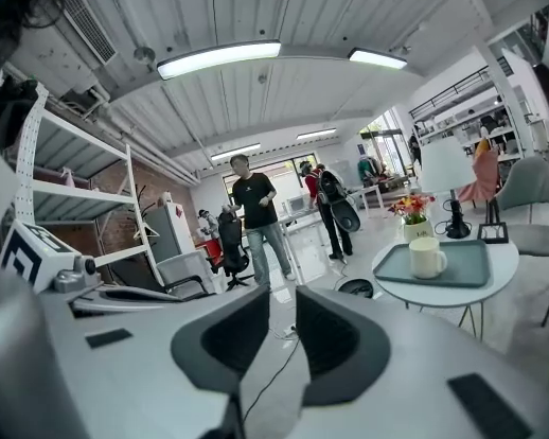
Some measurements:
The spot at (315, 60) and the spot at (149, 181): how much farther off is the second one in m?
1.02 m
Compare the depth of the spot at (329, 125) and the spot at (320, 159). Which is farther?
the spot at (320, 159)
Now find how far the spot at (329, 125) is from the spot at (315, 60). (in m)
2.46 m
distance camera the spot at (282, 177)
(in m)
4.32 m
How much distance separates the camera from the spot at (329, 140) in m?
4.35 m
